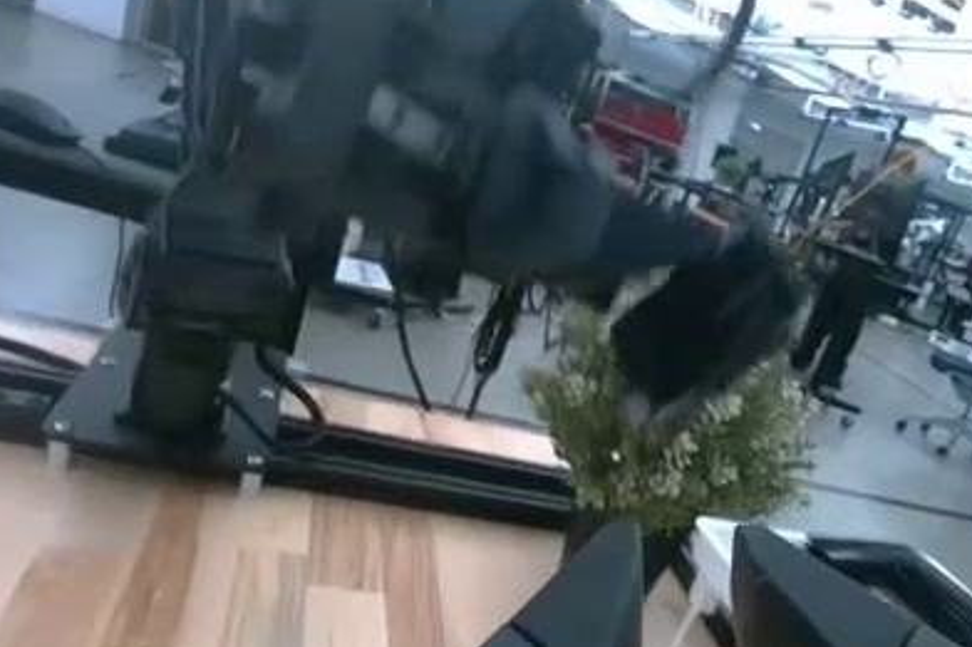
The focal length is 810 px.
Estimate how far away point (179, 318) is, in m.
0.461
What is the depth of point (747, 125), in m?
4.633
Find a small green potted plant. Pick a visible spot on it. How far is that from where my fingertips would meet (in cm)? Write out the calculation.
Where the fingertips would meet: pixel (680, 553), depth ≈ 10.9 cm
Small green potted plant: pixel (717, 462), depth ≈ 44.7 cm
Forward = object depth − fingertip depth = 44.7 − 10.9 = 33.8 cm
Right of the fingertips ≈ 5.4 cm
Down from the fingertips ≈ 0.7 cm
Straight-line distance = √(forward² + right² + down²) = √(33.8² + 5.4² + 0.7²) = 34.2 cm
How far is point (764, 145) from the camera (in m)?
4.630
